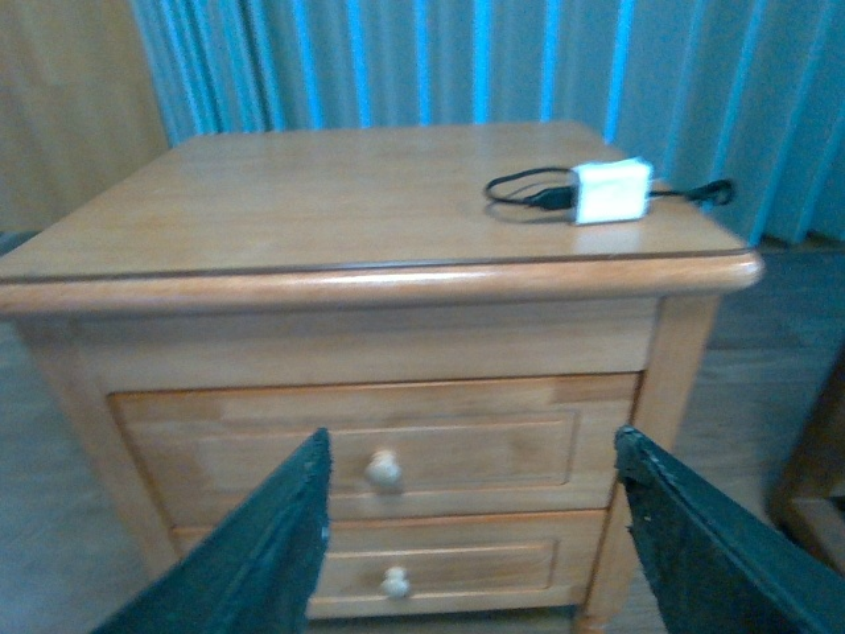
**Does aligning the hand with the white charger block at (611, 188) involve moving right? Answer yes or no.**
yes

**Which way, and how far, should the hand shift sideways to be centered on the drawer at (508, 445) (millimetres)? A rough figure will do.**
right: 56

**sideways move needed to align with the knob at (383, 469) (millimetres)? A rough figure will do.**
left: 38

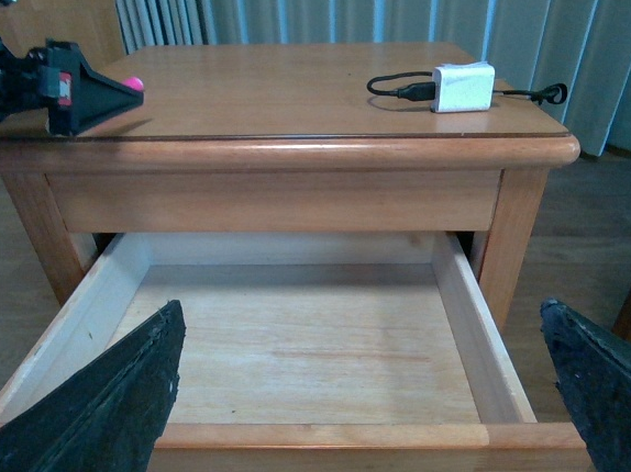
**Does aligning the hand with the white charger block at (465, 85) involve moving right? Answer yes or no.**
yes

